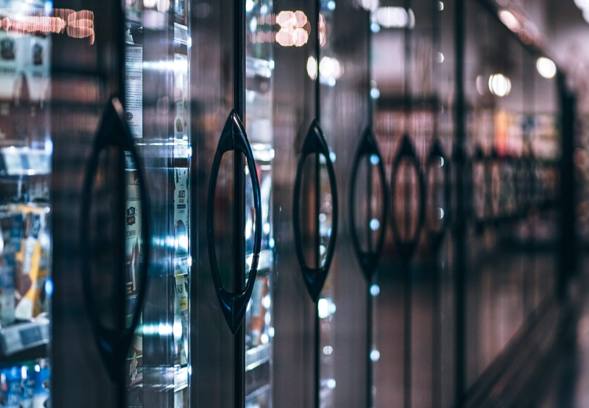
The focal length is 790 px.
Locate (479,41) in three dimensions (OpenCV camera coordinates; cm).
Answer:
(119, -105, 507)

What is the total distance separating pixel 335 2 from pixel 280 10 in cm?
49

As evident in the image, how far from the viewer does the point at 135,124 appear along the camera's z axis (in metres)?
1.49

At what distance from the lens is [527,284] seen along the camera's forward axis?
278 inches

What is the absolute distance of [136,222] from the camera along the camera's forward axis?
1.47 metres

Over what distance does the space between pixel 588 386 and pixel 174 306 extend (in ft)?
14.5

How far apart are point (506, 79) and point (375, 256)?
373 cm

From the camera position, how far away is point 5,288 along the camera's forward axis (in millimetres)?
1194

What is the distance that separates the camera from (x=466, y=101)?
466 centimetres

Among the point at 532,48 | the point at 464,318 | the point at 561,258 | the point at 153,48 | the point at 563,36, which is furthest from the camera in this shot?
the point at 563,36

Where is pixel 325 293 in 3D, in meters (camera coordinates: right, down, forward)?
(0.10, 0.29, 2.59)

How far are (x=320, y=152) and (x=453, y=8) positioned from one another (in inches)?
89.2

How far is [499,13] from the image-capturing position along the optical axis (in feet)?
18.4

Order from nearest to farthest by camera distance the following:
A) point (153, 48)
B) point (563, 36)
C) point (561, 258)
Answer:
point (153, 48) < point (561, 258) < point (563, 36)

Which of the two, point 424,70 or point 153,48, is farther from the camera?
point 424,70

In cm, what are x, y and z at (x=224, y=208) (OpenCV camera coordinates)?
(-16, 1, 184)

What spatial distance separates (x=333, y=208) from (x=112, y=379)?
112cm

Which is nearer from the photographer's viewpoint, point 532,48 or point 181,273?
point 181,273

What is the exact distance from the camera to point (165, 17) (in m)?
1.60

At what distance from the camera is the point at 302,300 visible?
2.37 metres

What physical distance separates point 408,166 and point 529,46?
422 centimetres

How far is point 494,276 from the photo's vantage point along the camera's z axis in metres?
5.51

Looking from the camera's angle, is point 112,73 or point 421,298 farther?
point 421,298
